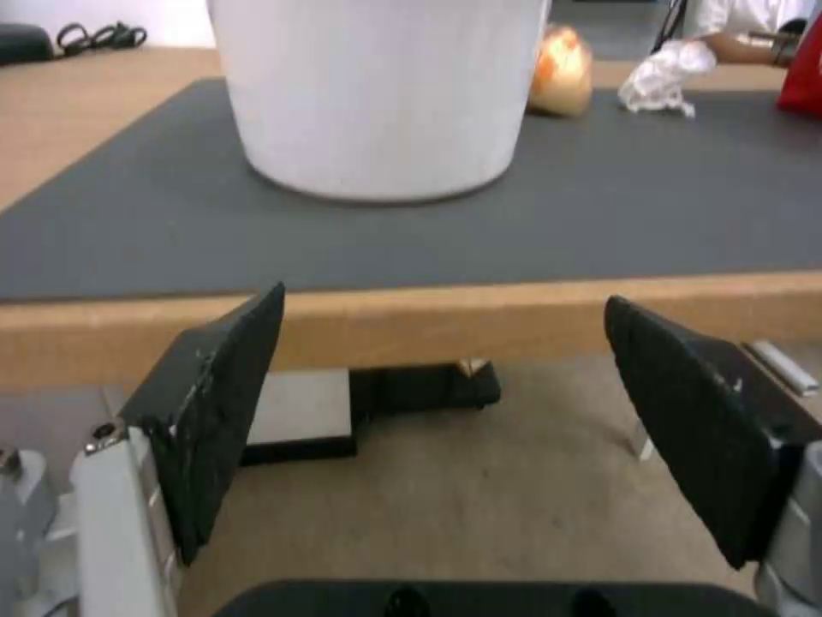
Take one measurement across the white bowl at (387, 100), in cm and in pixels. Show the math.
Physical span ≈ 17.2 cm
Edge pixels: (231, 100), (526, 100)
Span in the image = 526 - 231 = 295 px
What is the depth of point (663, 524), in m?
1.021
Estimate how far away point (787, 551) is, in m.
0.070
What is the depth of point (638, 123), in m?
0.407
